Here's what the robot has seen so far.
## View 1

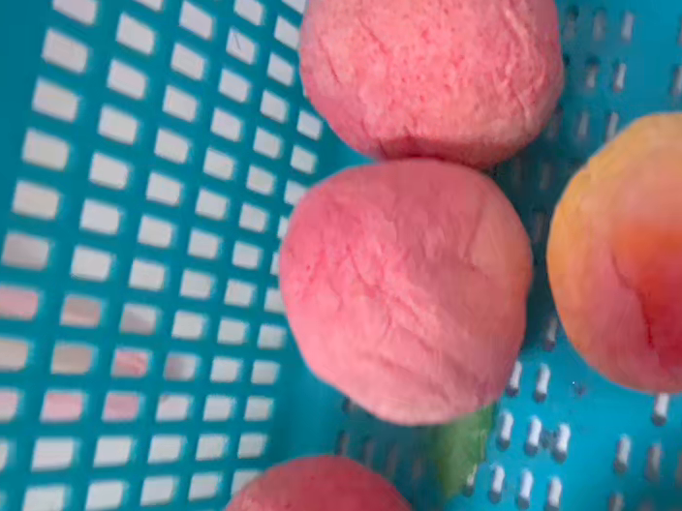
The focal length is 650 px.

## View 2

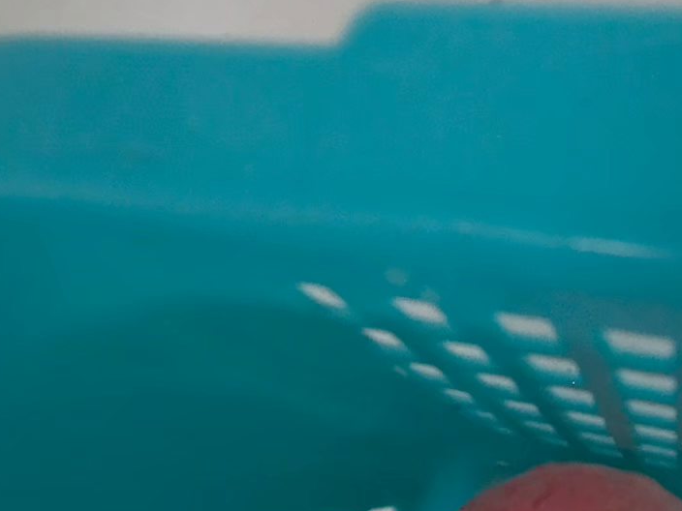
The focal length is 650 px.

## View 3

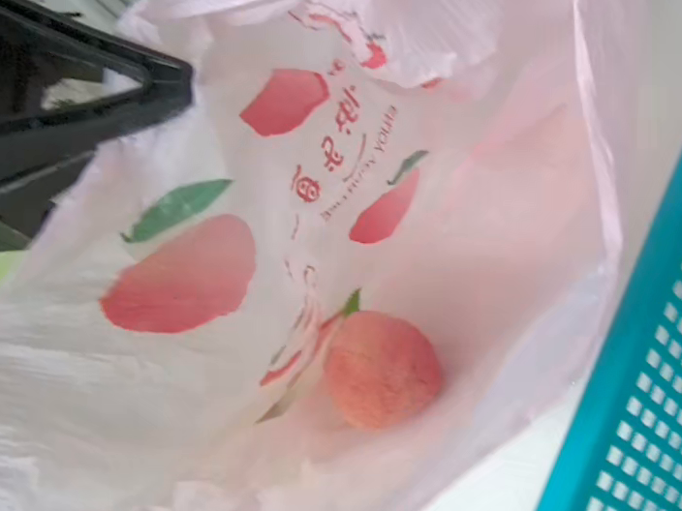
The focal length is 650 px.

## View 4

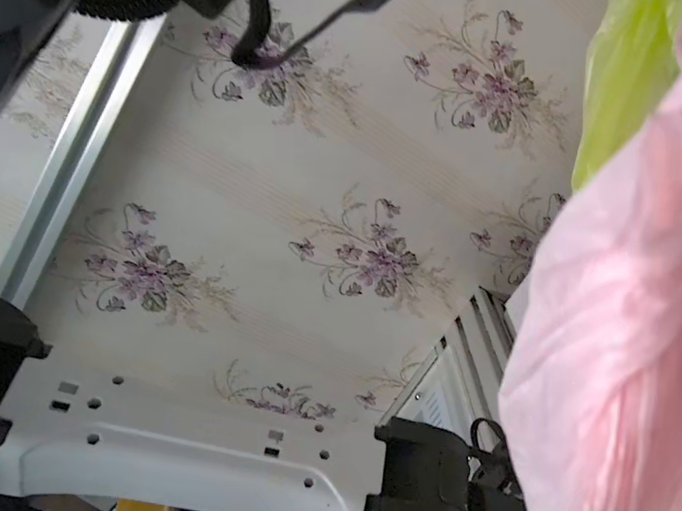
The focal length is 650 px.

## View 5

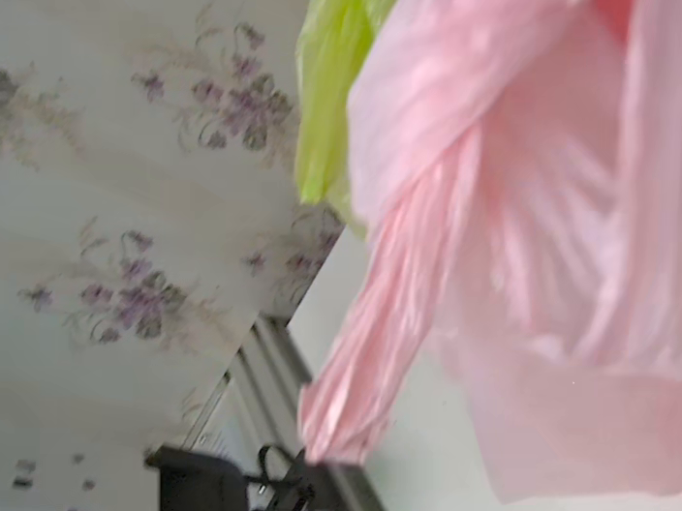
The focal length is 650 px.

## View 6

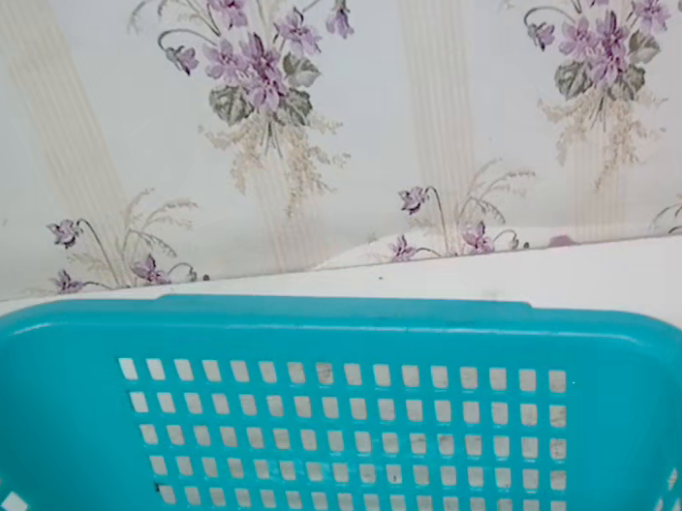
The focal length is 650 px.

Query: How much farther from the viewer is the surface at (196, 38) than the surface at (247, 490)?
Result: 0.191 metres
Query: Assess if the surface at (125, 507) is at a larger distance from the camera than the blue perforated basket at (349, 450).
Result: Yes
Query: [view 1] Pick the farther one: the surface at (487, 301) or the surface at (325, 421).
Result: The surface at (325, 421)
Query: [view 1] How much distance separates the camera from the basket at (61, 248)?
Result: 0.176 metres
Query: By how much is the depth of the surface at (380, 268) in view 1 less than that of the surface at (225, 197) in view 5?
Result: 0.567 metres
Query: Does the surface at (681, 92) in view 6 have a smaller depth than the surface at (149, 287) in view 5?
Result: Yes
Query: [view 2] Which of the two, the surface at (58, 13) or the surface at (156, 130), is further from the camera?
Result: The surface at (58, 13)
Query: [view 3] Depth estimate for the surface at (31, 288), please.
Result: 0.242 metres
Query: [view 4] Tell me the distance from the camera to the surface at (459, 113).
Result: 0.651 metres
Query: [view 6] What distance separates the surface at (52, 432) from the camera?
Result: 0.283 metres
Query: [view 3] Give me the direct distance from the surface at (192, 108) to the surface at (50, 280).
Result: 0.070 metres
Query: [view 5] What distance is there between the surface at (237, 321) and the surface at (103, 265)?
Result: 0.135 metres
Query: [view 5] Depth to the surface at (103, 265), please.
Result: 0.708 metres
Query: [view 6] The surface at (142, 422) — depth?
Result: 0.282 metres
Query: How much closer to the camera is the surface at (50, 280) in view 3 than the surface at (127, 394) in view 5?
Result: 0.516 metres
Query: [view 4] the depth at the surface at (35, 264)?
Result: 0.671 metres
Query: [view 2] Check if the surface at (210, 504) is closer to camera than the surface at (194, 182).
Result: No
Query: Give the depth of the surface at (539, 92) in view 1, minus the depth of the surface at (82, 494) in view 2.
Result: 0.077 metres
